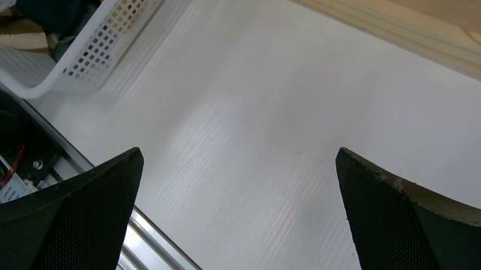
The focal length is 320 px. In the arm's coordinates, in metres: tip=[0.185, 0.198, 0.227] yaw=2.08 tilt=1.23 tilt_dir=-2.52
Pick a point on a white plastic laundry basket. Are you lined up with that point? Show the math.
White plastic laundry basket: at (30, 75)
Spot straight below the gripper: (299, 192)
Error right in the image ≈ -0.343 m
Error up in the image ≈ 0.155 m
Image right, in the arm's axes = (cos(yaw), sin(yaw)) = (cos(2.08), sin(2.08)) = (-0.487, 0.873)
Image up, in the arm's axes = (-sin(yaw), cos(yaw)) = (-0.873, -0.487)
Move = error right × image right + error up × image up = -0.343 × (-0.487, 0.873) + 0.155 × (-0.873, -0.487) = (0.032, -0.375) m
New position = tip + move = (0.185, 0.198) + (0.032, -0.375) = (0.217, -0.177) m
Length of the move = √(0.032² + (-0.375)²) = 0.376 m
Lined up (within 0.02 m)? 0.376 ≥ 0.02, so no
